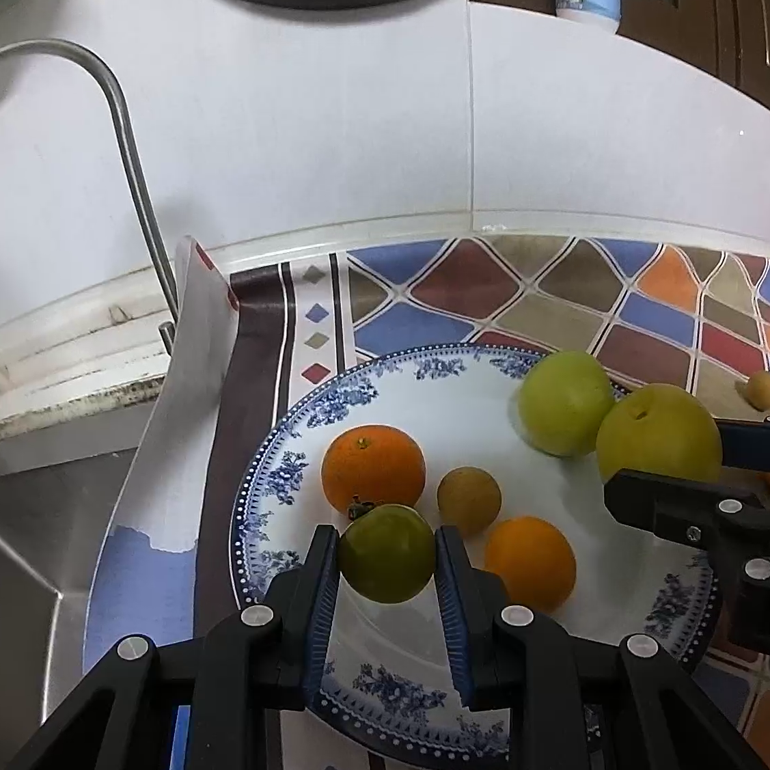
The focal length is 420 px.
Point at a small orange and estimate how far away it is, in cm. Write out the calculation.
Location: (374, 464)
Endpoints: (321, 472), (424, 462)
Span in the image = √((424 - 321)² + (472 - 462)²) = 103 px
Actual span ≈ 4.1 cm
Distance from the camera = focal length · actual span / span in the image = 420 · 4.1 / 103 = 16.7 cm
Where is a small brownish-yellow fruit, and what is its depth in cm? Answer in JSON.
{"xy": [468, 495], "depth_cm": 16.0}
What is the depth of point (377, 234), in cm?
31.0
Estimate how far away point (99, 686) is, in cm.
5.1
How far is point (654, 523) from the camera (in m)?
0.105
